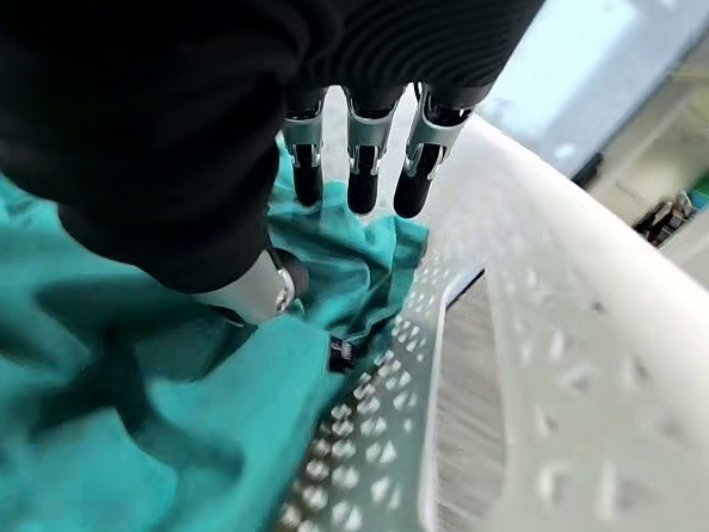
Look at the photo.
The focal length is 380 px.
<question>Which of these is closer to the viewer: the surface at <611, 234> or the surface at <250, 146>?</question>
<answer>the surface at <250, 146></answer>
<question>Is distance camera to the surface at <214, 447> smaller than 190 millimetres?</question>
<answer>yes</answer>
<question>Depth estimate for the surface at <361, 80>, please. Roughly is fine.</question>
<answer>80 millimetres</answer>
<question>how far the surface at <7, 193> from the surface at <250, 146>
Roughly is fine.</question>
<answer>175 millimetres</answer>
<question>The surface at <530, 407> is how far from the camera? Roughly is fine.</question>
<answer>108 millimetres</answer>
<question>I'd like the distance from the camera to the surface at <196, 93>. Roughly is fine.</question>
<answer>50 millimetres</answer>
